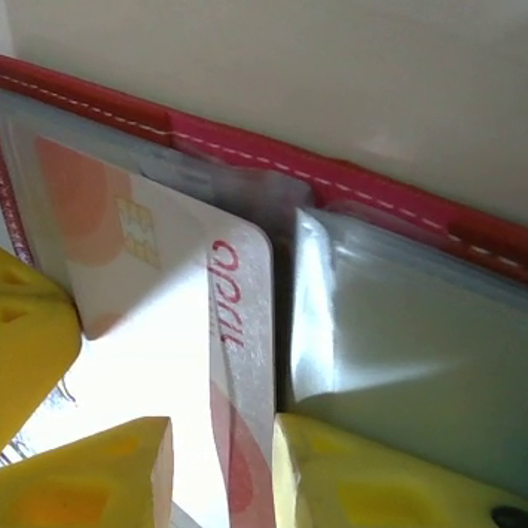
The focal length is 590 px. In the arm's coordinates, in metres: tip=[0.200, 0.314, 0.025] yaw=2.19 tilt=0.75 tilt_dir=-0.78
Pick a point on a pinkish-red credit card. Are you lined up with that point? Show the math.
Pinkish-red credit card: at (191, 310)
Spot straight below the gripper: (245, 424)
Offset right in the image ≈ -0.013 m
Offset up in the image ≈ 0.016 m
Image right, in the arm's axes = (cos(yaw), sin(yaw)) = (cos(2.19), sin(2.19)) = (-0.580, 0.814)
Image up, in the arm's axes = (-sin(yaw), cos(yaw)) = (-0.814, -0.580)
Move = offset right · image right + offset up · image up = -0.013 · (-0.580, 0.814) + 0.016 · (-0.814, -0.580) = (-0.005, -0.020) m
New position = tip + move = (0.200, 0.314) + (-0.005, -0.020) = (0.195, 0.294) m
Length of the move = √((-0.005)² + (-0.020)²) = 0.021 m
Lined up (within 0.02 m)? 0.021 ≥ 0.02, so no
